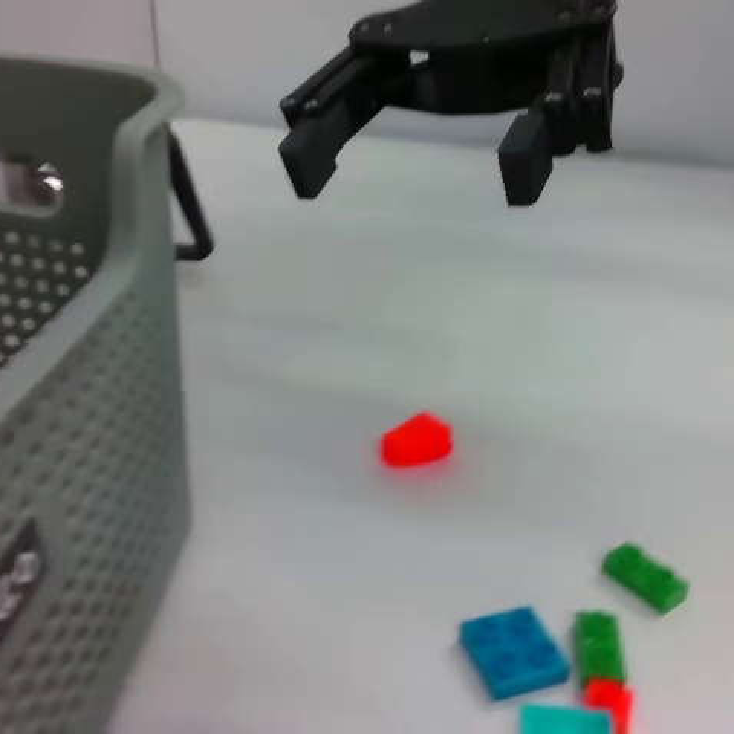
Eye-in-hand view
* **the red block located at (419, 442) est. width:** 2.2 cm
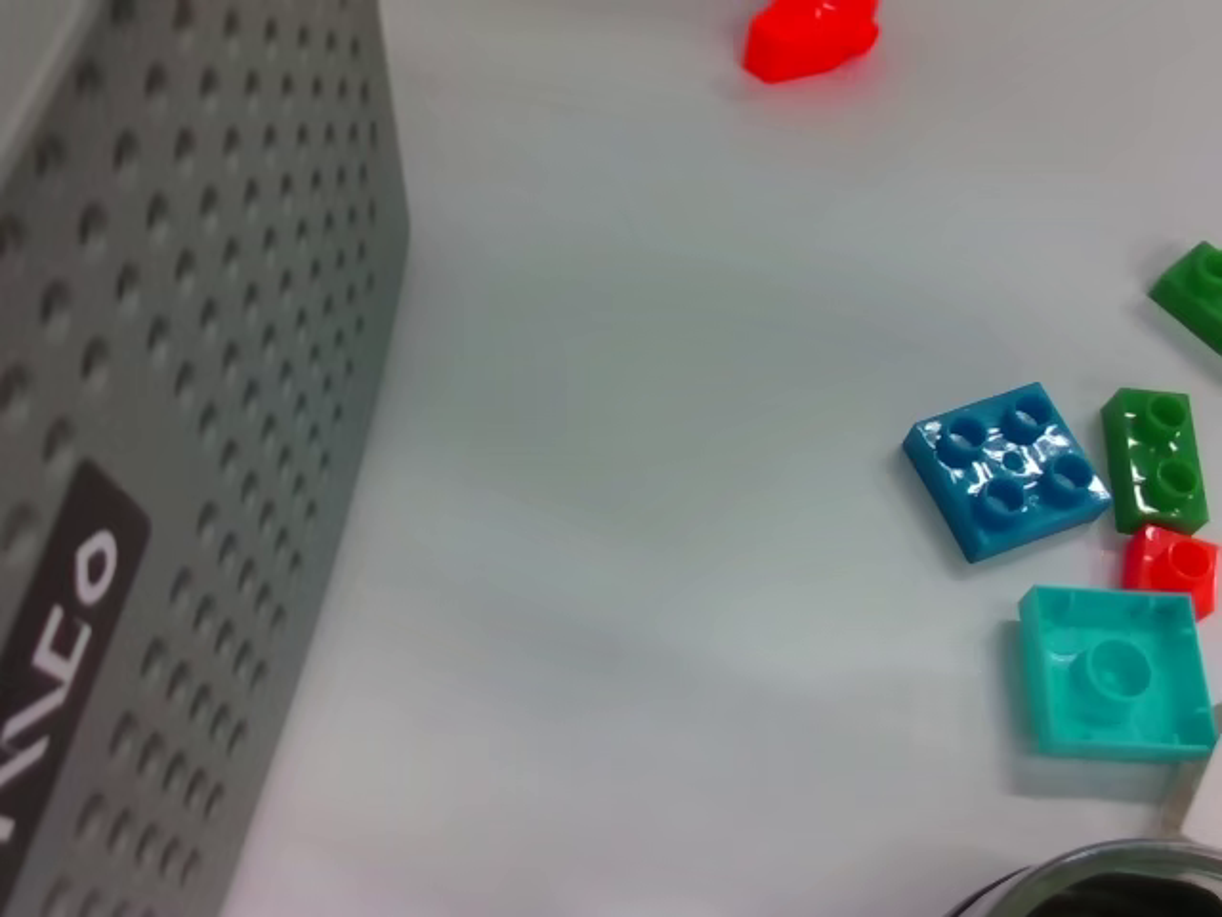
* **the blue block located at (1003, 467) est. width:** 3.3 cm
